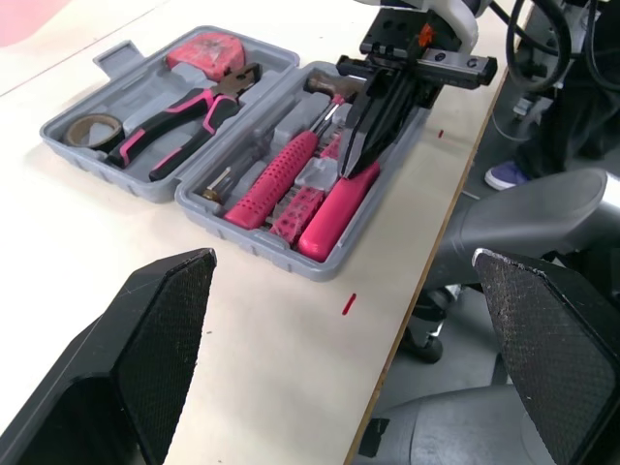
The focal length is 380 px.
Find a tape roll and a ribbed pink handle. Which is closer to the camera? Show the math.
Tape roll: pixel (78, 131), depth ≈ 28.5 cm
Ribbed pink handle: pixel (250, 212), depth ≈ 23.7 cm
Depths: 23.7 < 28.5
Closer to the camera: ribbed pink handle
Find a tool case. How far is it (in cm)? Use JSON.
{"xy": [278, 110], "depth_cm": 30.4}
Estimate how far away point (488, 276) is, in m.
0.096
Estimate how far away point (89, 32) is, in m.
0.389
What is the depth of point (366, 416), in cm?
18.9
